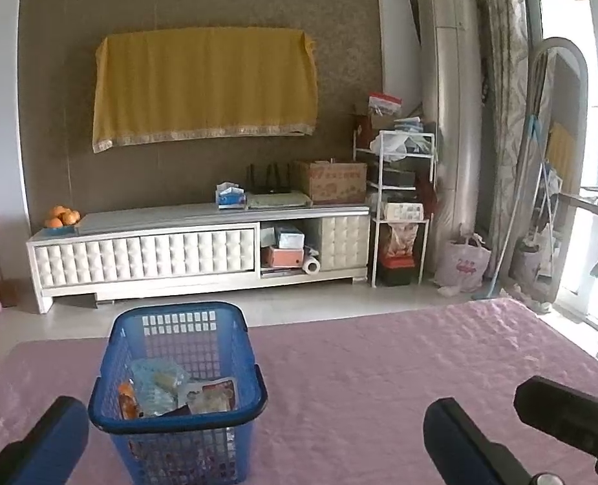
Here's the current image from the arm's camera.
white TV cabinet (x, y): (196, 250)
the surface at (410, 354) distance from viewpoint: 68 centimetres
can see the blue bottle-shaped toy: no
